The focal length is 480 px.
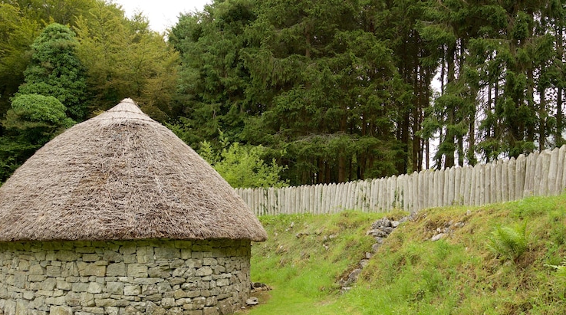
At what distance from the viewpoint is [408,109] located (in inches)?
958

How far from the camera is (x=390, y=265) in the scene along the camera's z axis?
34.4 feet

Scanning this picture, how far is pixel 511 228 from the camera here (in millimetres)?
7383

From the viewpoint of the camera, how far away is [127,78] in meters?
29.3

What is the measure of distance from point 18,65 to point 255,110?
50.8 feet

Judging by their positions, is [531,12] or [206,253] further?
[531,12]

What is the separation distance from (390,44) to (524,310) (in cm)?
1992

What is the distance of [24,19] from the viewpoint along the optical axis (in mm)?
31285

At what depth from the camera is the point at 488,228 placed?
28.8 ft

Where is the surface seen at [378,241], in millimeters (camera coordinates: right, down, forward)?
(2428, 2145, 12331)

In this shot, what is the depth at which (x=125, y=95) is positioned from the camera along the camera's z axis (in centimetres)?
3023

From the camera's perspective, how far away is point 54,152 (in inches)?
477

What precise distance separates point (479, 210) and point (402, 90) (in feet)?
47.0

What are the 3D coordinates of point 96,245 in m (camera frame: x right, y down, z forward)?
(-3.93, 1.85, 10.12)

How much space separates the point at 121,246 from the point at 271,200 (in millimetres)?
9543

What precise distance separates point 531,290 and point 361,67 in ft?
58.5

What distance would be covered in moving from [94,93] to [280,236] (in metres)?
18.5

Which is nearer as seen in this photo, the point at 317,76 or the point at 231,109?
the point at 317,76

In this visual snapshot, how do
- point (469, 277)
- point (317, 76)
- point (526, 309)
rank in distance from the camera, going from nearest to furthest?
point (526, 309) < point (469, 277) < point (317, 76)

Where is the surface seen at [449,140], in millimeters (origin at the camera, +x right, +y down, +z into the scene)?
(6892, -701, 19980)

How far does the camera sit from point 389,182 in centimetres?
1391

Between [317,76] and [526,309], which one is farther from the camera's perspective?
[317,76]

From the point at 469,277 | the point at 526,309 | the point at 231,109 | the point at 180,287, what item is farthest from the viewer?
the point at 231,109
